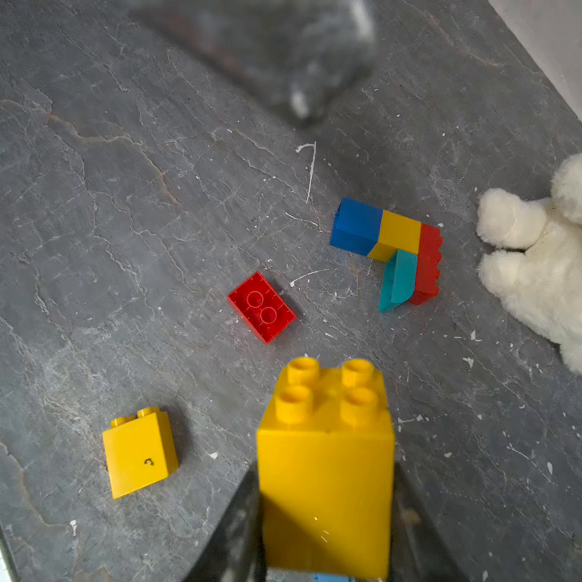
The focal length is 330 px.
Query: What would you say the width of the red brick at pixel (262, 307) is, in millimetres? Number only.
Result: 32
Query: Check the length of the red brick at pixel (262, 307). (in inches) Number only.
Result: 1.9
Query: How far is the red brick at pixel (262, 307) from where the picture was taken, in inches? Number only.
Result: 10.3
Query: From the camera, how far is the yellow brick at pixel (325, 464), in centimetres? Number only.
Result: 7.0
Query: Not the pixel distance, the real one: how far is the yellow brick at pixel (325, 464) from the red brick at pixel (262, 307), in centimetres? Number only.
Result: 19.9
